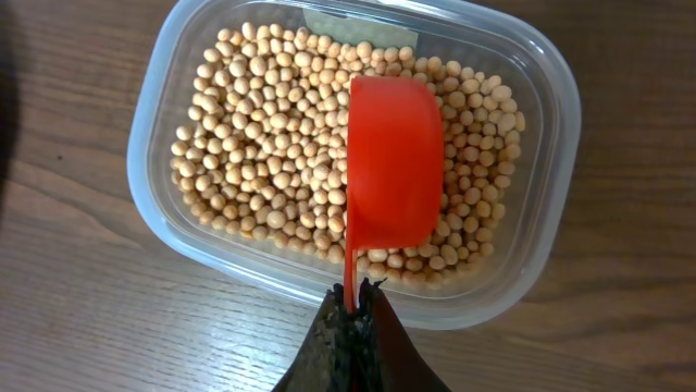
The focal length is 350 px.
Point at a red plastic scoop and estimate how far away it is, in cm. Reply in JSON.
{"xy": [395, 124], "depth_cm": 10.4}
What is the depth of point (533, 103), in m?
0.132
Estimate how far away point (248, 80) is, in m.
0.153
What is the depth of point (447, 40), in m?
0.136
